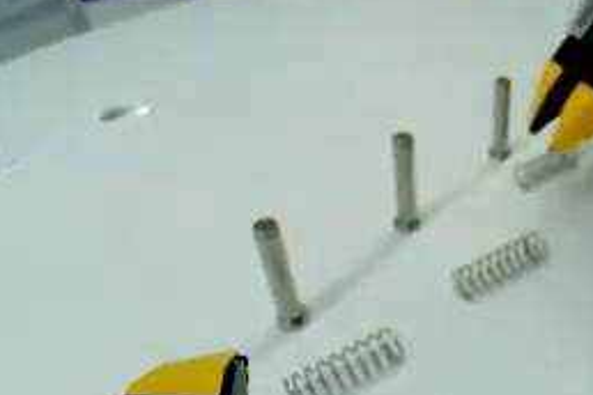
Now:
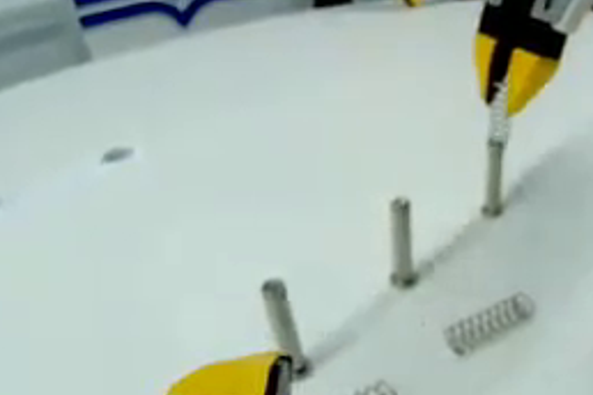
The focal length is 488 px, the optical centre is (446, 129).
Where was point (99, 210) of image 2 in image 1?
[96, 168]
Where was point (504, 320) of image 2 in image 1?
[515, 262]
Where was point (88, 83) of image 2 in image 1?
[87, 50]
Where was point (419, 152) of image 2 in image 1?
[423, 98]
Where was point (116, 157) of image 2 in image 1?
[114, 116]
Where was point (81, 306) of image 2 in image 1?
[75, 264]
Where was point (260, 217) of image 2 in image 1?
[260, 165]
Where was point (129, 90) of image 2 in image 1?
[129, 53]
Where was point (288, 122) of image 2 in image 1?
[289, 74]
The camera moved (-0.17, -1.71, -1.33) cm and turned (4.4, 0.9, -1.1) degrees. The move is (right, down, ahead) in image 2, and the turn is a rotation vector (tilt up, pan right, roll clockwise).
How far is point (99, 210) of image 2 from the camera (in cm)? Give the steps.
In image 1: (96, 168)
Lens distortion: too large to triangulate
Depth ≈ 33.8 cm
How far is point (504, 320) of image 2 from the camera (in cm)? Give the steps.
In image 1: (515, 262)
Lens distortion: too large to triangulate
Depth ≈ 26.2 cm
